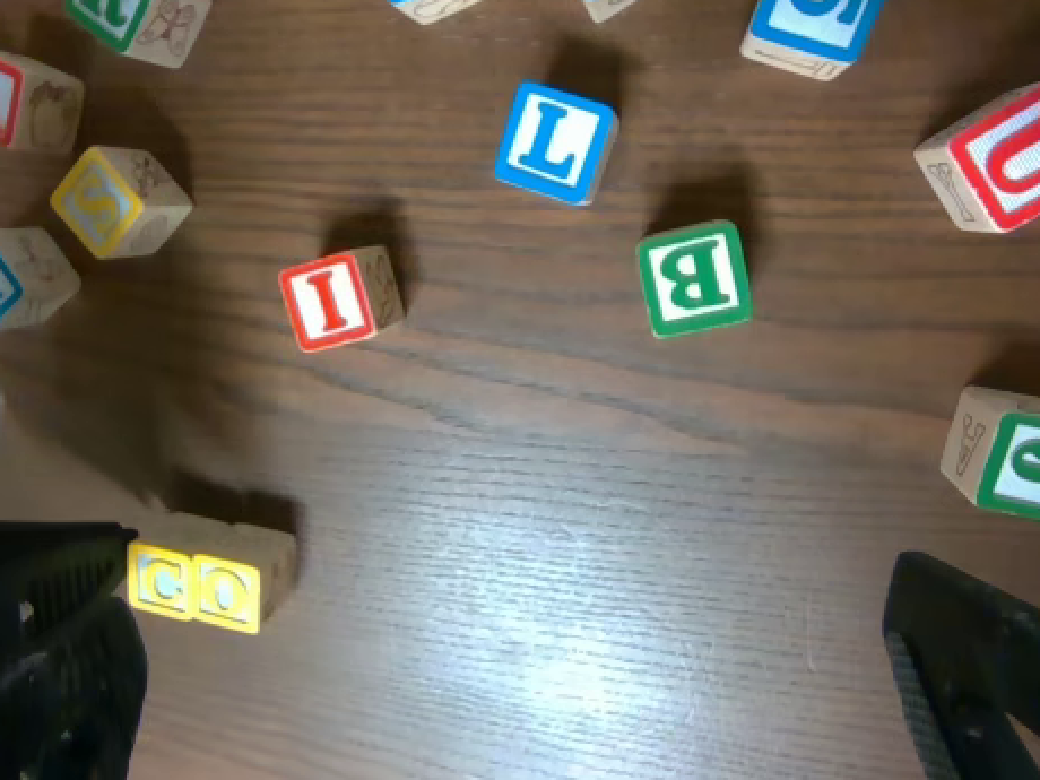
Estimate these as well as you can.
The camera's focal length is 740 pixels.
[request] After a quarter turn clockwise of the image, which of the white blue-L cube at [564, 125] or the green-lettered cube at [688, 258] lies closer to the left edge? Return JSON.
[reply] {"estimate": "the green-lettered cube"}
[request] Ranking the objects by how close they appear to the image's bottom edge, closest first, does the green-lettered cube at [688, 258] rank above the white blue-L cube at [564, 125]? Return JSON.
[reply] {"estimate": "yes"}
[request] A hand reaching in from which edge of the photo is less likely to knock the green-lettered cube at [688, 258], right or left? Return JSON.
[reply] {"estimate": "left"}
